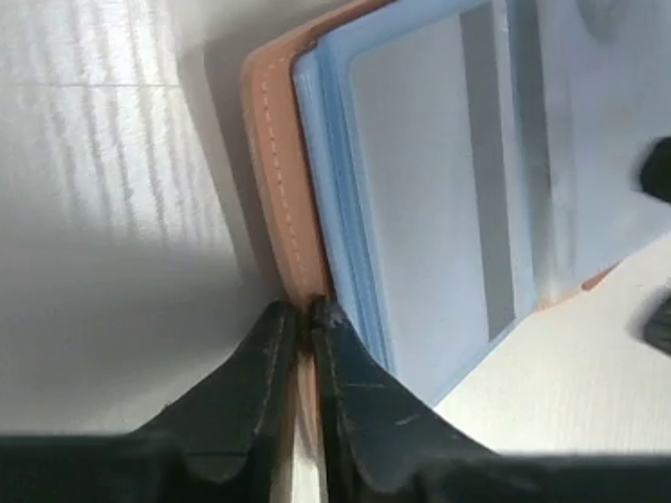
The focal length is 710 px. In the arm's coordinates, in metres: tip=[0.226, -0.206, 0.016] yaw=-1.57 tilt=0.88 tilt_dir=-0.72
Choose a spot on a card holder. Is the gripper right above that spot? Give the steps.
Card holder: pixel (273, 155)
Where the gripper would land: (304, 318)
Error right in the image ~ -0.010 m
Error up in the image ~ 0.036 m
Image right, in the arm's axes = (cos(yaw), sin(yaw)) = (cos(-1.57), sin(-1.57)) = (0.001, -1.000)
Image up, in the arm's axes = (-sin(yaw), cos(yaw)) = (1.000, 0.001)
Move = error right * image right + error up * image up = -0.010 * (0.001, -1.000) + 0.036 * (1.000, 0.001) = (0.036, 0.010) m
New position = tip + move = (0.226, -0.206) + (0.036, 0.010) = (0.262, -0.196) m
Distance to move = sqrt(0.036**2 + 0.010**2) = 0.037 m
Lined up (within 0.02 m)? 0.037 >= 0.02, so no
